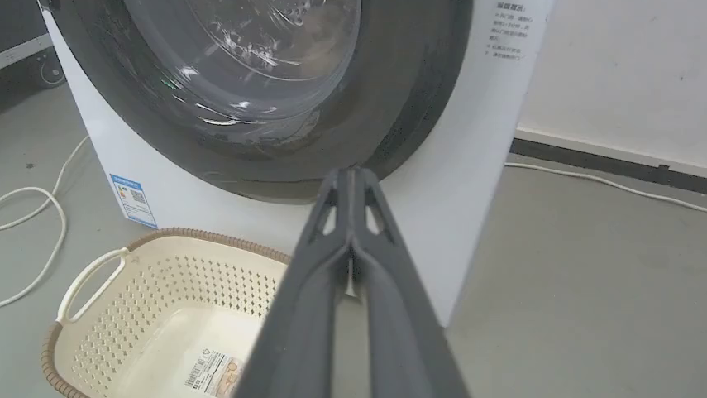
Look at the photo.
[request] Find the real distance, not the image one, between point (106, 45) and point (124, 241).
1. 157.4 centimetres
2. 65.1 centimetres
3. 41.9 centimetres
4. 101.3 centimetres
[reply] 3.
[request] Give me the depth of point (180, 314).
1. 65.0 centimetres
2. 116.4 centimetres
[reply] 1.
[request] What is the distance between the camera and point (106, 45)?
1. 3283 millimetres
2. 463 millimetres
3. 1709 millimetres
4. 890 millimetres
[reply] 2.
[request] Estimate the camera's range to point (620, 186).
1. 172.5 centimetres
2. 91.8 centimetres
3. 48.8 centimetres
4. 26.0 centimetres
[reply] 2.
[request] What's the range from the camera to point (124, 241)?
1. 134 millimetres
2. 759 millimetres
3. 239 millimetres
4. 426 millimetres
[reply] 2.
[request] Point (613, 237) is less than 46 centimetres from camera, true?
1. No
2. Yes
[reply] 1.
